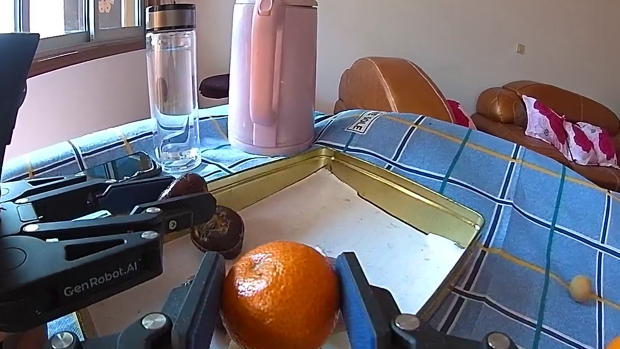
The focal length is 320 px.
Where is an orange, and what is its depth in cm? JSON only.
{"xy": [280, 292], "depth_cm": 9.6}
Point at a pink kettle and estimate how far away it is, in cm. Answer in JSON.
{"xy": [275, 32], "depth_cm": 34.2}
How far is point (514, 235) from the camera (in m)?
0.266
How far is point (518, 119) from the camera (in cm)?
185.9
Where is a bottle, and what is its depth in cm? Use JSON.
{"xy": [171, 25], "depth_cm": 33.3}
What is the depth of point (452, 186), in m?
0.342
